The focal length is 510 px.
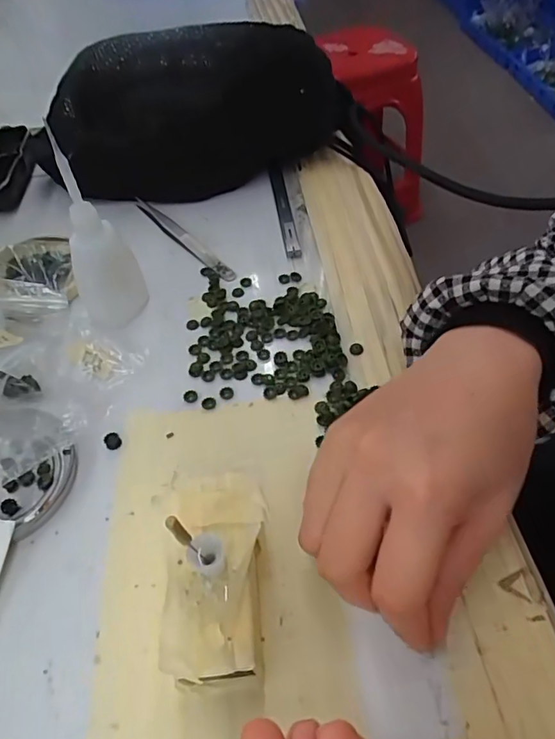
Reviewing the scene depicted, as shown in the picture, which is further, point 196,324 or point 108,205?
point 108,205

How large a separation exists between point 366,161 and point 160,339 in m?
0.242

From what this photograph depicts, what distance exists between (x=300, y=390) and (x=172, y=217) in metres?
0.203

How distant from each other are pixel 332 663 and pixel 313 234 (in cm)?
28.1

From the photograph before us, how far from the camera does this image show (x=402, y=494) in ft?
0.582

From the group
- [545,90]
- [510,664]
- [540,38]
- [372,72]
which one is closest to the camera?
[510,664]

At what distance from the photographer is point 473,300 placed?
25.4 cm

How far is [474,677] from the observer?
207mm

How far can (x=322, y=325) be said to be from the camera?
1.060ft

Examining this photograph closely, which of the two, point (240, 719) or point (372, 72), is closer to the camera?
point (240, 719)

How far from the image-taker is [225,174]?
42.1 centimetres

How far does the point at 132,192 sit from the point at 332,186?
0.167m

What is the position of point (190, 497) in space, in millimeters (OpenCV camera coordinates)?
(-39, 57, 226)

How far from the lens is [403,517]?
0.586 feet

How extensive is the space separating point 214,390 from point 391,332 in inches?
4.60

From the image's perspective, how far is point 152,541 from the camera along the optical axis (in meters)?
0.248

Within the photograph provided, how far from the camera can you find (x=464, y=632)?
0.713 ft

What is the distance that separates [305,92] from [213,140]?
0.270ft

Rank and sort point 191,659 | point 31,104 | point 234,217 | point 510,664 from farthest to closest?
1. point 31,104
2. point 234,217
3. point 510,664
4. point 191,659

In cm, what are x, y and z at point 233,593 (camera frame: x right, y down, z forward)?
(-1.7, 8.8, 20.0)

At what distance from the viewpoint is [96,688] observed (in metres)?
0.212

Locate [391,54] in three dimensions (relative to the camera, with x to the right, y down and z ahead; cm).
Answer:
(30.5, -83.9, 135.8)

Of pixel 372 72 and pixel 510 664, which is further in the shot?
pixel 372 72
